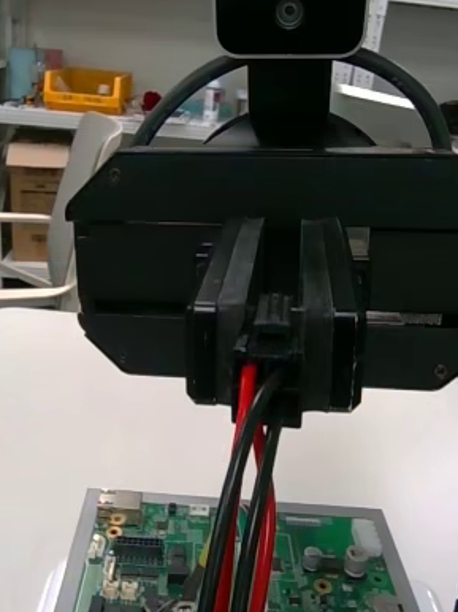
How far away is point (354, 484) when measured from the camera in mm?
673

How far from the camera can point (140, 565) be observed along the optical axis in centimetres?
34.1

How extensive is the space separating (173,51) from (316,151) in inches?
108.61

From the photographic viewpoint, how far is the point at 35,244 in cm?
255.5

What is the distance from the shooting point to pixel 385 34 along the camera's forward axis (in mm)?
2795

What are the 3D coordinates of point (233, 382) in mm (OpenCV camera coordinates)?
(1, 14, 109)

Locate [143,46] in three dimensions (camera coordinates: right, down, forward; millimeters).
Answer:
(-371, -1125, 2690)

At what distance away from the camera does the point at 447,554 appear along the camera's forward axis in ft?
1.931

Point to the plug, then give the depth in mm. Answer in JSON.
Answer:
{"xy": [274, 362], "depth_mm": 104}

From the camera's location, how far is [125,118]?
2.510 meters

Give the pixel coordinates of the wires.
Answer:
[251, 555]

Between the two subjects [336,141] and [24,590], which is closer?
[336,141]

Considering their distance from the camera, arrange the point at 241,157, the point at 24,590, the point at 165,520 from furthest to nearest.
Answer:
1. the point at 24,590
2. the point at 165,520
3. the point at 241,157

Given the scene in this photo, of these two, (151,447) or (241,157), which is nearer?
(241,157)

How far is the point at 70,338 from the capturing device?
36.49 inches

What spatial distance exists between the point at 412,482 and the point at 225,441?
21.3 cm

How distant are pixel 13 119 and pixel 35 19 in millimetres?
567

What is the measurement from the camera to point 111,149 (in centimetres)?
119.4

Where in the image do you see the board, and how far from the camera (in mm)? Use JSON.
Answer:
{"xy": [335, 608], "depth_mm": 330}

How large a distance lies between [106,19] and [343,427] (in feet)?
7.902
